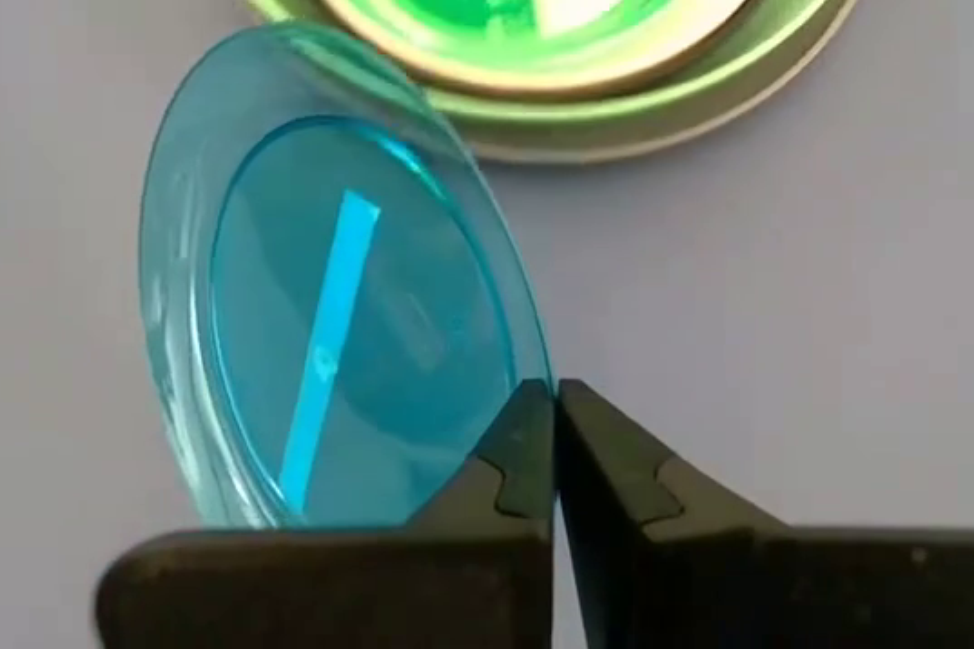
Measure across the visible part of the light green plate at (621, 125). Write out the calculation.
Actual size ≈ 13.9 cm
Edges: (466, 138), (830, 39)
Size in pixels = √((830 − 466)² + (138 − 39)²) = 377 px
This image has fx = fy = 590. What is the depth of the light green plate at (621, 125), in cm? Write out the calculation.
Distance = focal length × actual size / size in pixels = 590 × 13.9 / 377 = 21.8 cm
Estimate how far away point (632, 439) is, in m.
0.080
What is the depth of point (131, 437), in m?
0.215
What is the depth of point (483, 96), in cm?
20.5
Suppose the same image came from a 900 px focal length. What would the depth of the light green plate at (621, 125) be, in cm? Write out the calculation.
Distance = focal length × actual size / size in pixels = 900 × 13.9 / 377 = 33.2 cm
